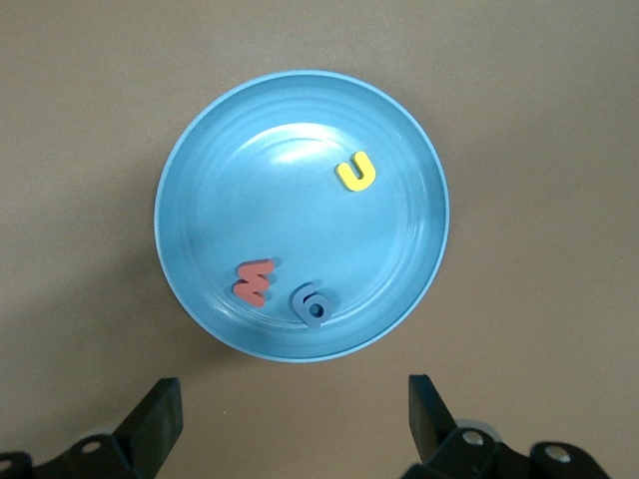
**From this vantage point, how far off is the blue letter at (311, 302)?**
28.5 cm.

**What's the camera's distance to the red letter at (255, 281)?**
It's roughly 27.5 cm from the lens.

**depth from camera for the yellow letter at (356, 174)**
Close to 27.4 cm.

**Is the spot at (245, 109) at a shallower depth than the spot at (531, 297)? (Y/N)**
Y

